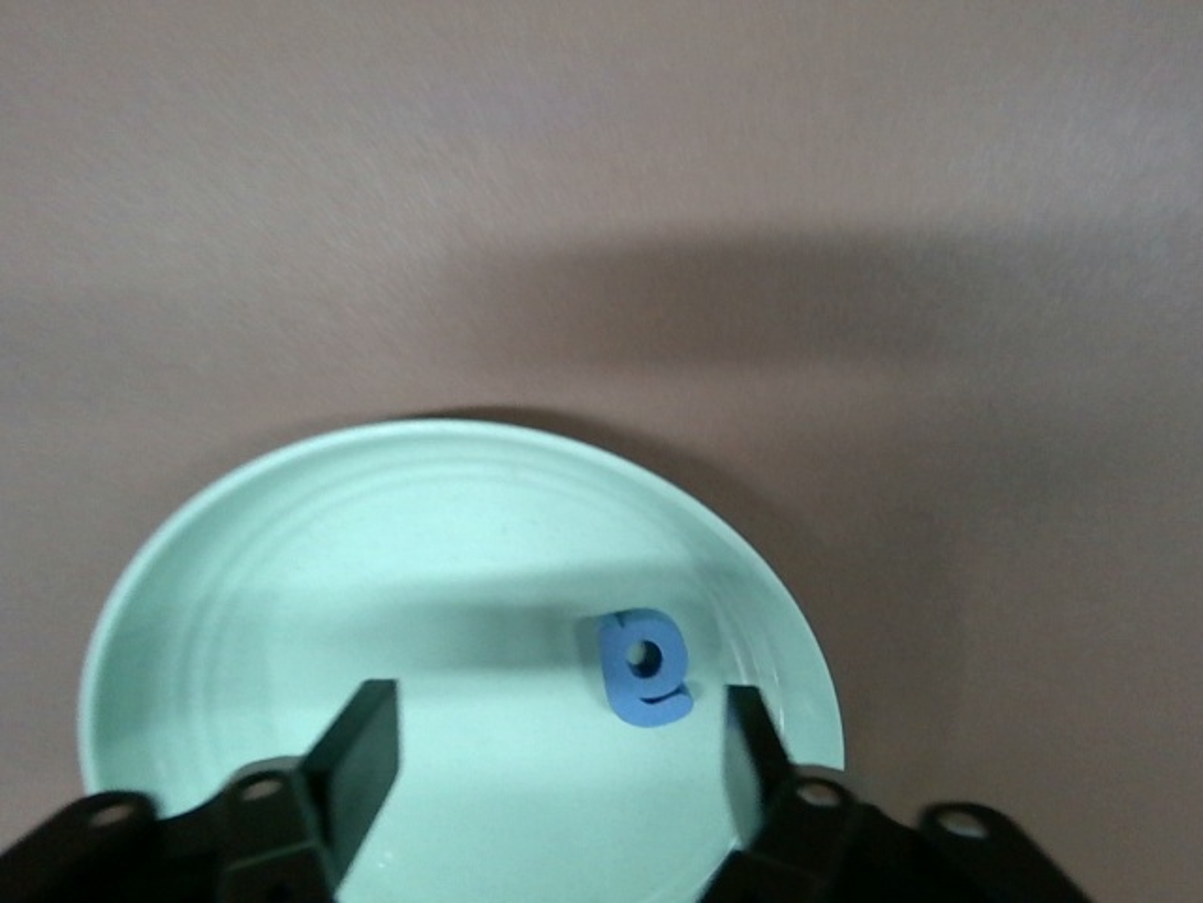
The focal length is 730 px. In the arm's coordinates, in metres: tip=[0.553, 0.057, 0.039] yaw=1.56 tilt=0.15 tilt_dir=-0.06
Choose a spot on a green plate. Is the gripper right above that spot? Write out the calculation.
Green plate: pixel (284, 563)
Where the gripper would land: (571, 646)
Offset right in the picture ≈ -0.077 m
Offset up in the picture ≈ 0.027 m
Picture right, in the arm's axes = (cos(yaw), sin(yaw)) = (cos(1.56), sin(1.56)) = (0.011, 1.000)
Picture up, in the arm's axes = (-sin(yaw), cos(yaw)) = (-1.000, 0.011)
Move = offset right × picture right + offset up × picture up = -0.077 × (0.011, 1.000) + 0.027 × (-1.000, 0.011) = (-0.028, -0.077) m
New position = tip + move = (0.553, 0.057) + (-0.028, -0.077) = (0.525, -0.020) m
Distance to move = √((-0.028)² + (-0.077)²) = 0.082 m
Lined up (within 0.02 m)? 0.082 ≥ 0.02, so no
